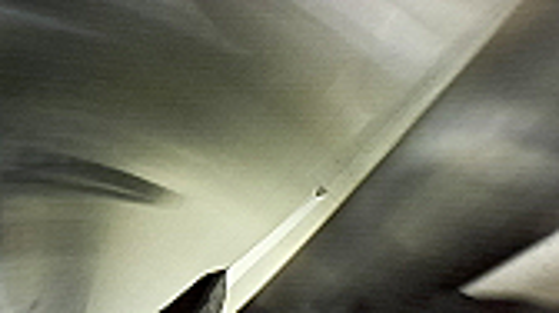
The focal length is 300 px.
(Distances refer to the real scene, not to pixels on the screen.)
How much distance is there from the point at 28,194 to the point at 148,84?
0.060 m

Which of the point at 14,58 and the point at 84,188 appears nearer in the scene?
the point at 14,58

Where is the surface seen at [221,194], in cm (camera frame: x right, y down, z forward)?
(-3.2, 2.1, 16.6)

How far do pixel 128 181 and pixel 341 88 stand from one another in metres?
0.114

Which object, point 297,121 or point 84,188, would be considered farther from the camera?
point 297,121

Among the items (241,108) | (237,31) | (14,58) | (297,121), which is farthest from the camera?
(297,121)

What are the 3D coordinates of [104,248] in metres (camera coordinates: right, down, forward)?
(-0.083, 0.044, 0.144)

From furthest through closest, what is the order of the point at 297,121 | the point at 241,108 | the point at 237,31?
the point at 297,121 → the point at 241,108 → the point at 237,31

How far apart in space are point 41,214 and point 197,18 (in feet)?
0.311

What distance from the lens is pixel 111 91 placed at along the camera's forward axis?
0.094 meters

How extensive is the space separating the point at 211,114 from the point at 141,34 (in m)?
0.040

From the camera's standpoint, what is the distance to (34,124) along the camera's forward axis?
9.1 cm

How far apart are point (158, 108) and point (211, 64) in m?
0.025

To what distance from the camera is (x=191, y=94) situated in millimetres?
110

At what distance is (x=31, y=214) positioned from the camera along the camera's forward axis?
113mm

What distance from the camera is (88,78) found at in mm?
88

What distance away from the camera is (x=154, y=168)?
123 mm

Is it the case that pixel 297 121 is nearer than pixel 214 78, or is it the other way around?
pixel 214 78

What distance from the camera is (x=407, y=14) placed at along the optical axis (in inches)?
5.89

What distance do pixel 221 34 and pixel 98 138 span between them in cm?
5.5

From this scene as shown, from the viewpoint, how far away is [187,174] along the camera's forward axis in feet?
0.449

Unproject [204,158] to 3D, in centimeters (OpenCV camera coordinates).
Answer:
(-3.4, 0.1, 13.7)

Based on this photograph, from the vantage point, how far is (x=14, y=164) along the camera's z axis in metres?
0.099
